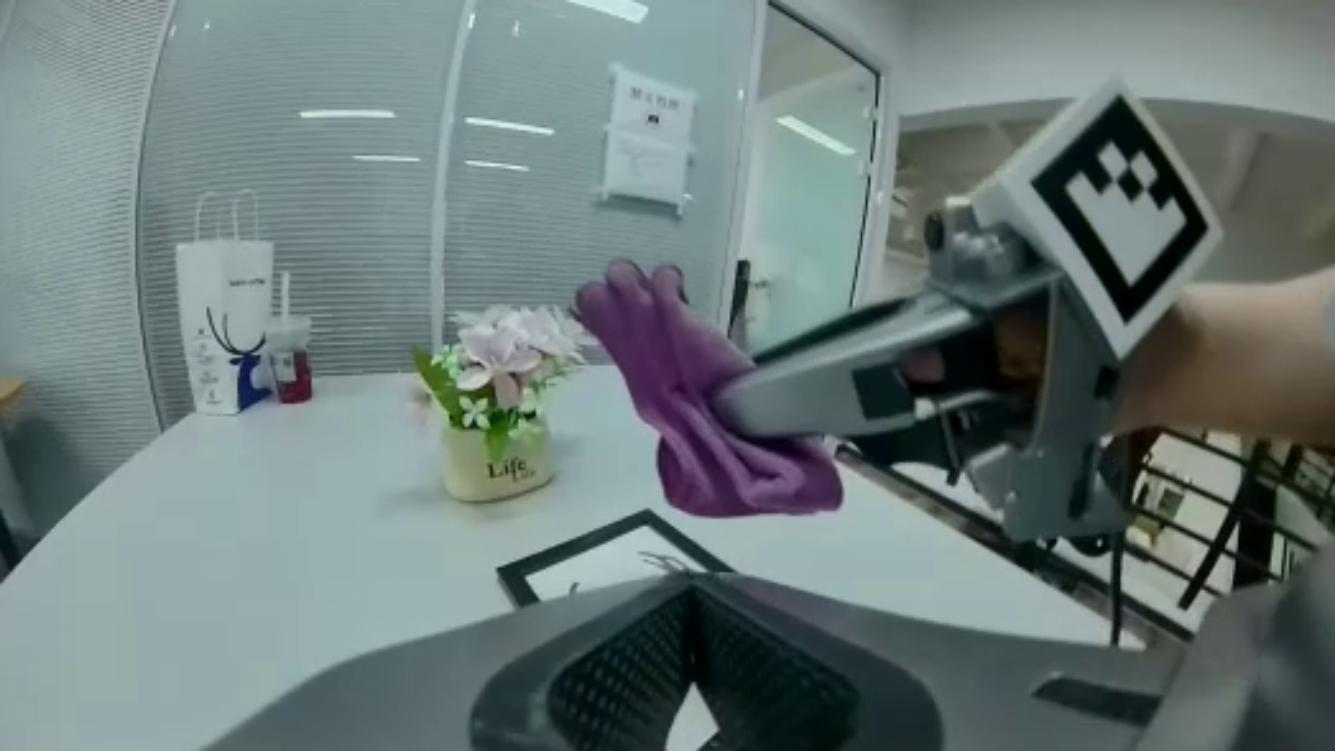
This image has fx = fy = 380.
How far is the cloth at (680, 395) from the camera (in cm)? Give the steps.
Physical size ≈ 13.0 cm
Edges: (587, 283), (780, 515)
Size in pixels = √((780 - 587)² + (515 - 283)²) = 302 px
Distance from the camera = focal length × physical size / size in pixels = 380 × 13.0 / 302 = 16.4 cm
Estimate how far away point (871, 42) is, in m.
1.615
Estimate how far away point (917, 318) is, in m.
0.121
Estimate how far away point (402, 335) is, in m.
1.043
